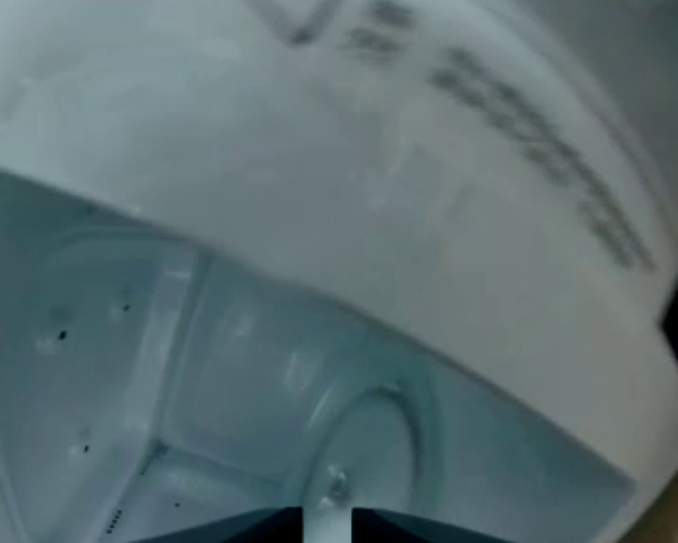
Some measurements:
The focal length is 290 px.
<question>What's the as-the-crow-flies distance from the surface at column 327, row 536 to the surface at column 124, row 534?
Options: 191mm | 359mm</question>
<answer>191mm</answer>
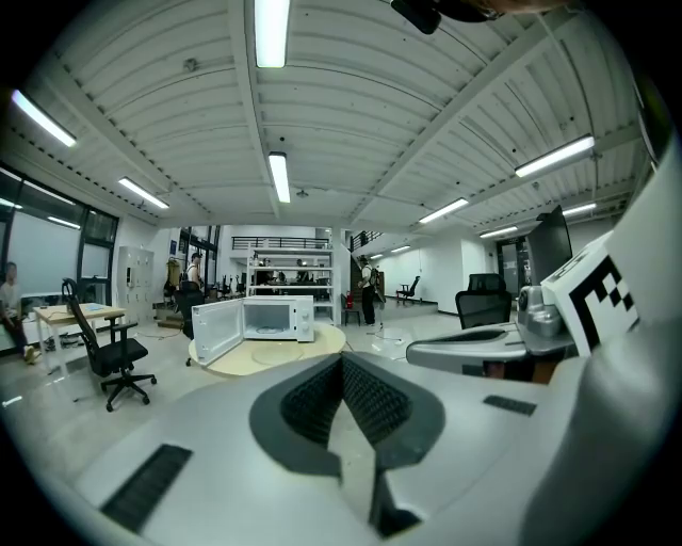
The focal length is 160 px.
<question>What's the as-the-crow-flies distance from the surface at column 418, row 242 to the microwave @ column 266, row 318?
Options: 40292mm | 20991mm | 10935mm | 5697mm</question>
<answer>5697mm</answer>
